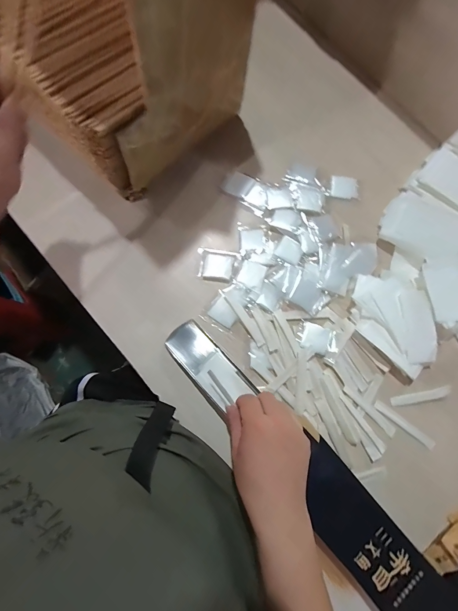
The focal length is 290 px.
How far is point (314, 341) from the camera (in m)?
0.412
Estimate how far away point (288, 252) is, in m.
0.448
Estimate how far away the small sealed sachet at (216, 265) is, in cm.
44.3
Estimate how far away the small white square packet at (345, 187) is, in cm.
47.8
